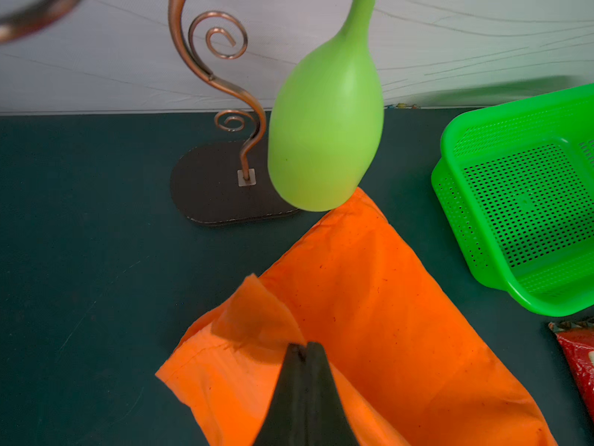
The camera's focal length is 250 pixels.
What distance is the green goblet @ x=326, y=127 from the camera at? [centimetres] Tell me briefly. Along the camera's viewing axis, the green goblet @ x=326, y=127 is 14.0 centimeters out.
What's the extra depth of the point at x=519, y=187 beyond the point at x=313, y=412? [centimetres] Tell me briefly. The front-to-back separation from the point at x=313, y=412 back to the point at x=519, y=187 is 35.9 centimeters.
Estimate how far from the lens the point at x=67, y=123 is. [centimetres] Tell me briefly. The point at x=67, y=123 is at a depth of 40.3 centimeters.
